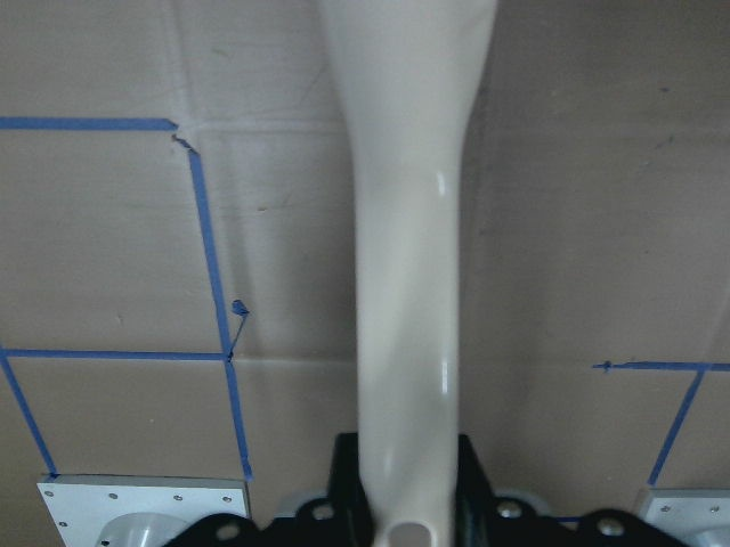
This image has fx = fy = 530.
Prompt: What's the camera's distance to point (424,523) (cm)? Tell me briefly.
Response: It's 13.3 cm away.

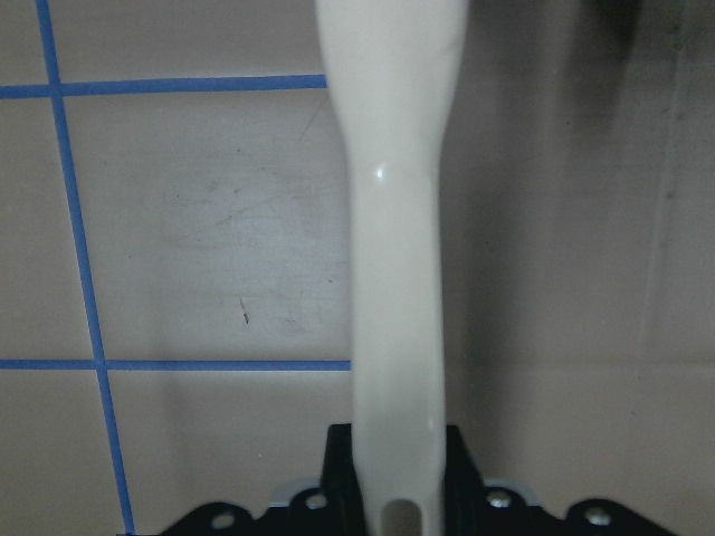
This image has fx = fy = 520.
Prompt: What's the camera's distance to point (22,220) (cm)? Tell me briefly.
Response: It's 44.0 cm away.

